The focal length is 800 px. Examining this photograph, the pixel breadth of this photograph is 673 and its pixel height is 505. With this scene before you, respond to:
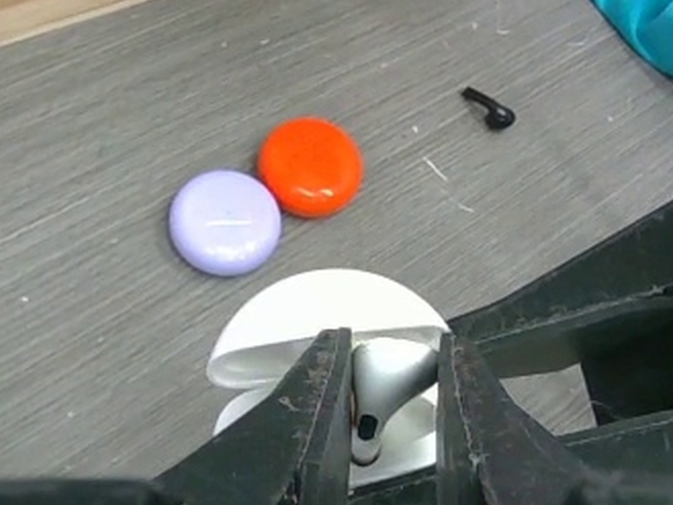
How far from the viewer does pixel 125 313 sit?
35.0 cm

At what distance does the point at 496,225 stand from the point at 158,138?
0.173 m

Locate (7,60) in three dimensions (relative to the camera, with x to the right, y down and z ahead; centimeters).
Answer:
(-15.2, -8.9, 38.5)

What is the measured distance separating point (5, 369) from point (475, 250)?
22.1cm

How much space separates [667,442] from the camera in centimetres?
14.6

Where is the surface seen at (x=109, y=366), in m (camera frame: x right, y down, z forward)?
(-0.093, 0.048, 0.339)

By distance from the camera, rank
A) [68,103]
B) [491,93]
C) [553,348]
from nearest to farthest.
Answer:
[553,348], [68,103], [491,93]

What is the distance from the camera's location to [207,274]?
36.5cm

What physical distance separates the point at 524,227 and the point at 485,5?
5.76 inches

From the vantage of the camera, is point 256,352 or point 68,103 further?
point 68,103

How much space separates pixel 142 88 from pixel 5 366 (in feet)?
0.479

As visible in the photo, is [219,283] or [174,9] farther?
[174,9]

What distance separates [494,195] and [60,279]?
21.5 cm

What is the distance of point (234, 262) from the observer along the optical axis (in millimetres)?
352

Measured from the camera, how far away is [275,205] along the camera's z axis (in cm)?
36.5

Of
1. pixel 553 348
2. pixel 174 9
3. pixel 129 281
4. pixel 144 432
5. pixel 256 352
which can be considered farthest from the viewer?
pixel 174 9

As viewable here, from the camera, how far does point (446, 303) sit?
0.387m

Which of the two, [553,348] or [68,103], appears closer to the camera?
[553,348]

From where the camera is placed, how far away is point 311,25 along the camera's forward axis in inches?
17.14

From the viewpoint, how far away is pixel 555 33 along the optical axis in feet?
1.564

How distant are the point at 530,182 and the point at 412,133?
0.070 metres

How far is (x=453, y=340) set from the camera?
13.8 centimetres

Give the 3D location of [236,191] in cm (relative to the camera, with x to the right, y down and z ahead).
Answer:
(-4.4, -2.7, 36.2)
